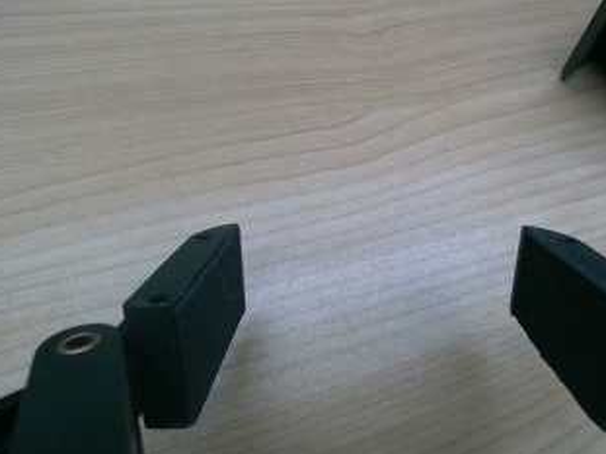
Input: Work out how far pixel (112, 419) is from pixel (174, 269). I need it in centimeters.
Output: 3.0 centimeters
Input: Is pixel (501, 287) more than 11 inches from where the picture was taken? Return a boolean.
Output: false
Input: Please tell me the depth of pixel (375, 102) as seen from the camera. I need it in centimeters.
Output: 16.2 centimeters
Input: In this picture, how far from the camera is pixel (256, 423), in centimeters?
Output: 10.5 centimeters
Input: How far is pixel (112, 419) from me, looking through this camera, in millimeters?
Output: 51 millimeters
